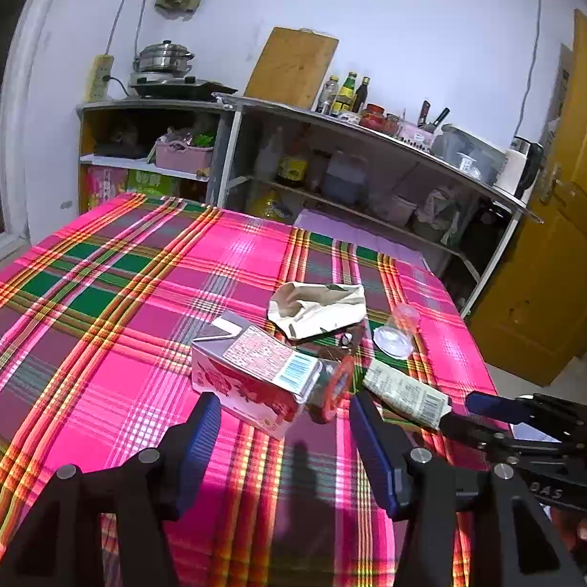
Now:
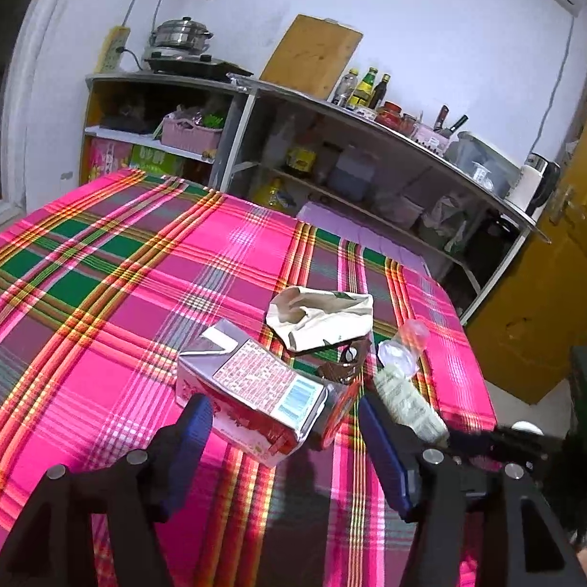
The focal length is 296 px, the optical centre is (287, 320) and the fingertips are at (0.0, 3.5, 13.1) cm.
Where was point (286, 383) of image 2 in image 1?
[285, 358]
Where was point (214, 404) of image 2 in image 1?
[225, 382]
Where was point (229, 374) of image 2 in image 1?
[236, 353]
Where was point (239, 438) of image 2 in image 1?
[250, 414]
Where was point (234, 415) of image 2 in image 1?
[243, 390]
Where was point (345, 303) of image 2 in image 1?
[338, 294]
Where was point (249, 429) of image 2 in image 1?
[257, 403]
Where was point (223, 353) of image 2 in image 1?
[230, 337]
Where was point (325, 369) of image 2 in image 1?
[324, 352]
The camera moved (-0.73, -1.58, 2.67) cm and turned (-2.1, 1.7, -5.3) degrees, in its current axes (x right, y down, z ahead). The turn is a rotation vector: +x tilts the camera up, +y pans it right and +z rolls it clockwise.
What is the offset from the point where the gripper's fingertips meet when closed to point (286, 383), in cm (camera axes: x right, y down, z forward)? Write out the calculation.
In image 1: (285, 358)
Lens distortion: small
With the camera's turn undone = (285, 358) rotated by (2.1, -1.7, 5.3) degrees = (273, 346)
Parallax in y = 346 - 383 = -37 px
Pixels from centre = 346 - 320 = 26 px
Depth = (focal length * move down - pixels from centre * move ahead) / parallax = (296 * (-1.58) - 26 * 2.67) / (-37) = (-467.68 - 69.42) / (-37) = -537.1 / (-37) = 14.5 cm
Right of the camera = (x - centre x) * depth / focal length = (286 - 287) * 14.5 / 296 = 0.0 cm
Down from the camera = (y - centre y) * depth / focal length = (383 - 320) * 14.5 / 296 = 3.1 cm
From the fingertips = (right, down, depth) - fingertips = (0.0, 3.1, 14.5) - (0.0, 3.5, 13.1) = (0.0, -0.4, 1.4) cm
Between the fingers? maybe
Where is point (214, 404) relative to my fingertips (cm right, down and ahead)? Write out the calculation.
In image 1: (225, 382)
Lens distortion: small
With the camera's turn undone = (225, 382) rotated by (2.1, -1.7, 5.3) degrees = (211, 365)
Parallax in y = 365 - 404 = -39 px
Pixels from centre = 365 - 320 = 45 px
Depth = (focal length * move down - pixels from centre * move ahead) / parallax = (296 * (-1.58) - 45 * 2.67) / (-39) = (-467.68 - 120.15) / (-39) = -587.83 / (-39) = 15.1 cm
Right of the camera ≈ -3.9 cm
Down from the camera ≈ 4.5 cm
From the fingertips = (right, down, depth) - fingertips = (-3.9, 4.5, 15.1) - (0.0, 3.5, 13.1) = (-3.9, 1.0, 2.0) cm
Between the fingers? no
